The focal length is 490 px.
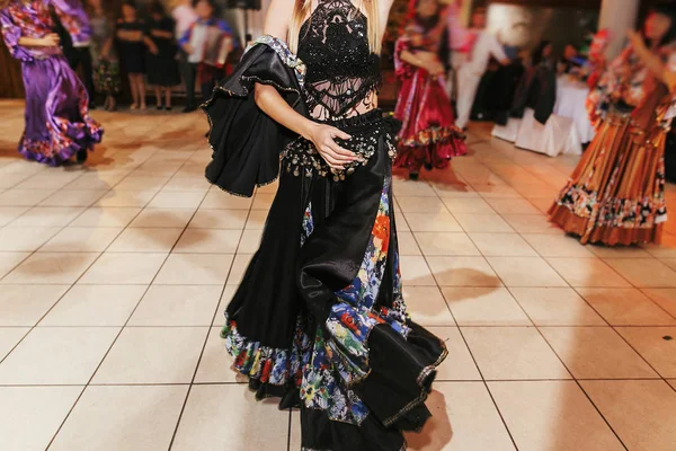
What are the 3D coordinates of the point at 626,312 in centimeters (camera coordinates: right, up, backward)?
(159, -48, -271)

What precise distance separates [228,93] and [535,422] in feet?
5.41

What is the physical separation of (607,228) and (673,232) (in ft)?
2.78

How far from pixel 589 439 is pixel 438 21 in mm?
3634

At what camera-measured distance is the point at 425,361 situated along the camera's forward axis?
144 centimetres

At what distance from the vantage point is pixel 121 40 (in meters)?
8.61

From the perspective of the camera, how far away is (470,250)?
11.2 feet

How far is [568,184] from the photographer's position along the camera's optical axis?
149 inches

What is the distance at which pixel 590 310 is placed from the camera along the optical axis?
2.71 m

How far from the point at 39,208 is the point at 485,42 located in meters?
5.93

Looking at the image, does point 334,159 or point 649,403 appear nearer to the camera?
point 334,159

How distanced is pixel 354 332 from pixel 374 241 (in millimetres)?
282

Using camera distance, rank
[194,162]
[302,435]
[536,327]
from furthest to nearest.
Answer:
[194,162] > [536,327] > [302,435]

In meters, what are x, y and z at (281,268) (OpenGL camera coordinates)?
(-0.20, -0.15, -1.71)

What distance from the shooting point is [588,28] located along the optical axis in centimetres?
878

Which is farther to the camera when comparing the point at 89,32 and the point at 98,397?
the point at 89,32

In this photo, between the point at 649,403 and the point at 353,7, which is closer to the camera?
the point at 353,7

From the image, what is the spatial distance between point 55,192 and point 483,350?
377 centimetres

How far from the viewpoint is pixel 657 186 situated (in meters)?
3.51

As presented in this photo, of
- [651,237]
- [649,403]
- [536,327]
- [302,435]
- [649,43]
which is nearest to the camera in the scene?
[302,435]

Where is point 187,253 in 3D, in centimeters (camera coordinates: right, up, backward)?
(-97, -18, -319)

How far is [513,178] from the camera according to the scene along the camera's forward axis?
5.23 meters

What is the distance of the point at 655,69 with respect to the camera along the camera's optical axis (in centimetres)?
301
